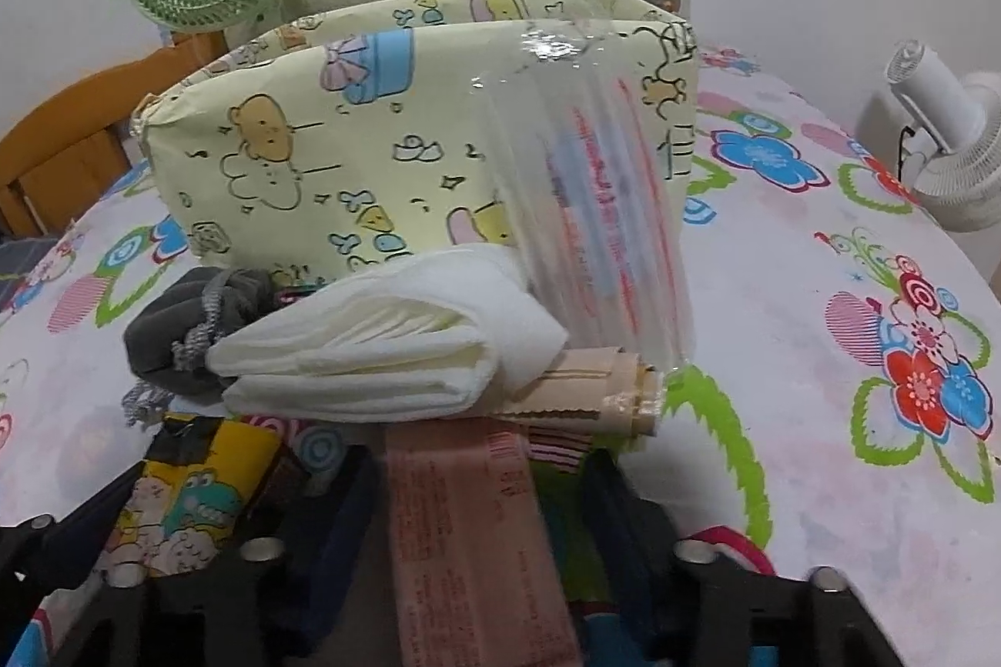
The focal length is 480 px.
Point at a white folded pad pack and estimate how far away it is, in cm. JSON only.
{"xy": [391, 345], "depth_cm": 8.6}
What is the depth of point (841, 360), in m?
0.138
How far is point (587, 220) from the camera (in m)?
0.113
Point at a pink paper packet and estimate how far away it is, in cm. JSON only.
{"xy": [483, 568], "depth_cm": 10.1}
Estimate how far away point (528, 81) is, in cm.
11.4
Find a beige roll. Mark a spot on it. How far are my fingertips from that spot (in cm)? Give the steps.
Where the fingertips would meet: at (482, 471), depth ≈ 12.9 cm
Beige roll: at (599, 391), depth ≈ 10.5 cm
Forward = object depth - fingertip depth = 10.5 - 12.9 = -2.4 cm
Right of the fingertips ≈ 2.6 cm
Down from the fingertips ≈ -2.5 cm
Distance = sqrt(forward^2 + right^2 + down^2) = sqrt((-2.4)^2 + 2.6^2 + (-2.5)^2) = 4.3 cm
